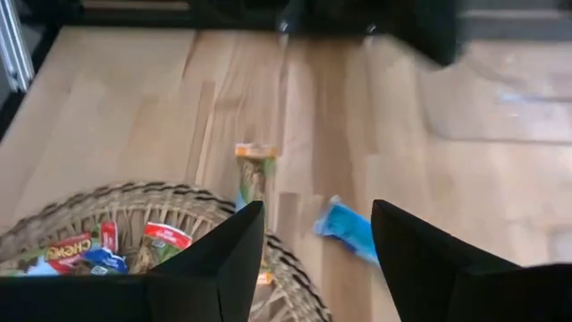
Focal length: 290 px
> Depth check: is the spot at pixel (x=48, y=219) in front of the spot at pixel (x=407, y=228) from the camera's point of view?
No
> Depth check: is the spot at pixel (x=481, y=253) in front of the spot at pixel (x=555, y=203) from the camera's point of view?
Yes
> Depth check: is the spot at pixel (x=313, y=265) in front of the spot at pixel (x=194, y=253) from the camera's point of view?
No
